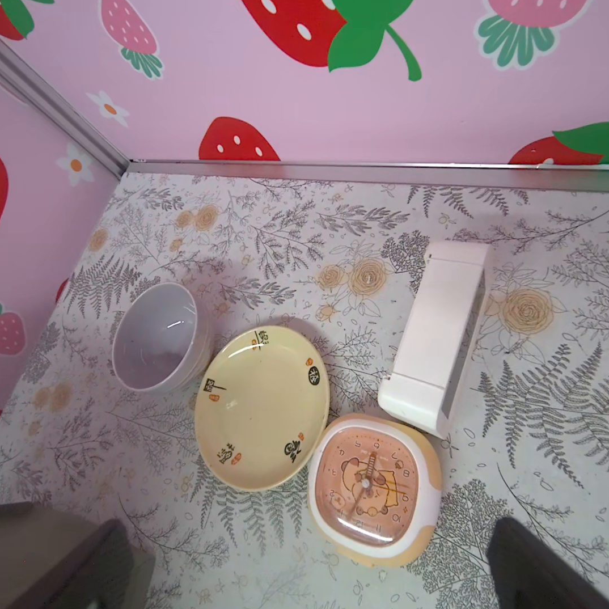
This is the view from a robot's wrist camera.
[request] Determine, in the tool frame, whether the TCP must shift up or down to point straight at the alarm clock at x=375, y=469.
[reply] down
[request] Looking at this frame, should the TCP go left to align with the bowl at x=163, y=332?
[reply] yes
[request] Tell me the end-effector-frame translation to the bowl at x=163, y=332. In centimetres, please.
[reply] 17.3 centimetres to the left / 11.4 centimetres down / 32.9 centimetres forward
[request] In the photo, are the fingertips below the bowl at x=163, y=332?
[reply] yes
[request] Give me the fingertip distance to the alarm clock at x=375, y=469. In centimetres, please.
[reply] 21.9 centimetres
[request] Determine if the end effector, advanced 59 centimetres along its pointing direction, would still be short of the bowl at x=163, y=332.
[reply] no
